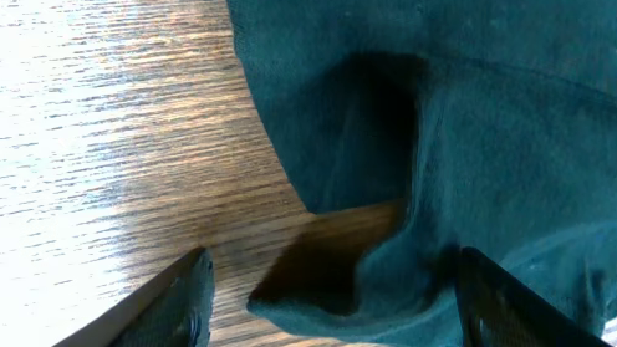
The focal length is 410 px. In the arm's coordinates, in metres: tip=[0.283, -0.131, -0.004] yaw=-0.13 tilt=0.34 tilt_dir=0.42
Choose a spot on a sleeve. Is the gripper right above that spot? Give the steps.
Sleeve: at (368, 277)
Where the gripper would land: (321, 241)
Error right in the picture ≈ 0.013 m
Error up in the picture ≈ -0.011 m
Picture right, in the arm's axes = (cos(yaw), sin(yaw)) = (cos(-0.13), sin(-0.13)) = (0.992, -0.130)
Picture up, in the arm's axes = (-sin(yaw), cos(yaw)) = (0.130, 0.992)
Move = error right × picture right + error up × picture up = 0.013 × (0.992, -0.130) + (-0.011) × (0.130, 0.992) = (0.011, -0.013) m
Target = tip + move = (0.283, -0.131) + (0.011, -0.013) = (0.294, -0.144) m
Distance to move = √(0.011² + (-0.013)²) = 0.017 m
Lined up (within 0.02 m)? 0.017 < 0.02, so yes
